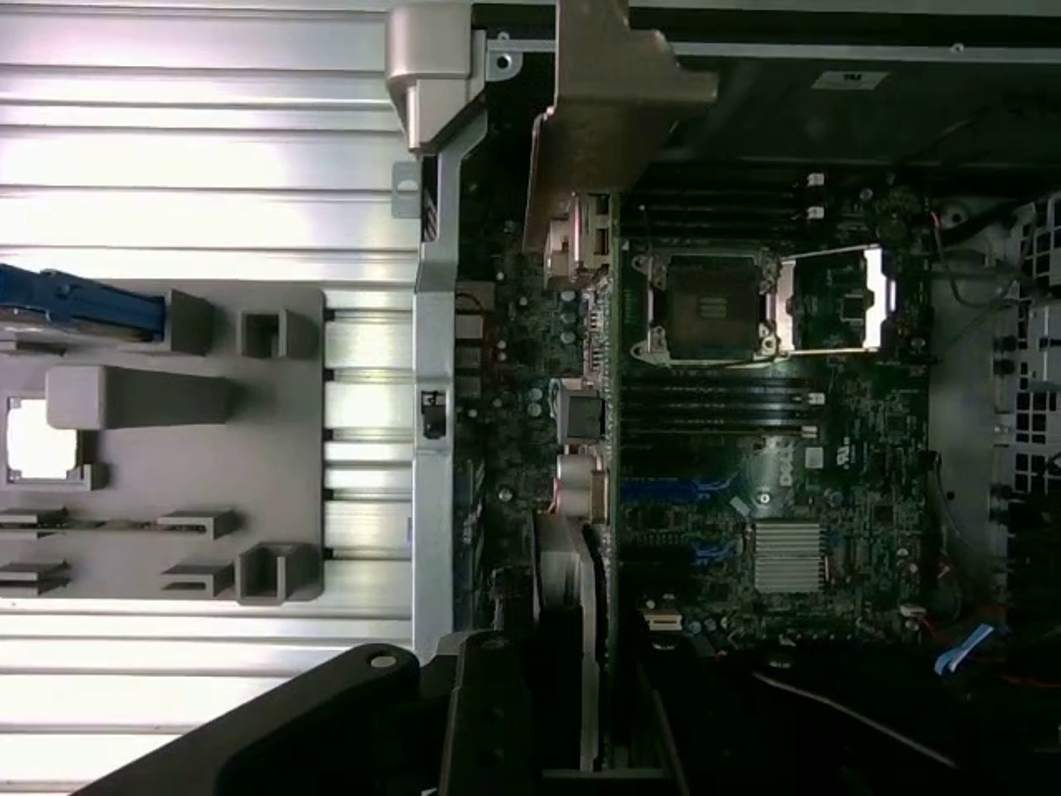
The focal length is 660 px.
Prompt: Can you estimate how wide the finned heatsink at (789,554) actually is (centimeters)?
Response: 4.3 cm

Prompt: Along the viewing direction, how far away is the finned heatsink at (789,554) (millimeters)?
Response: 416 mm

